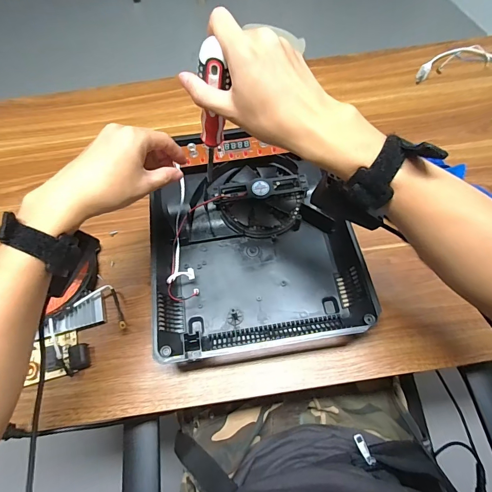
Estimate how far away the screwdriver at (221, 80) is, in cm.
36.1
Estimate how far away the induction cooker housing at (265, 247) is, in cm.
49.1
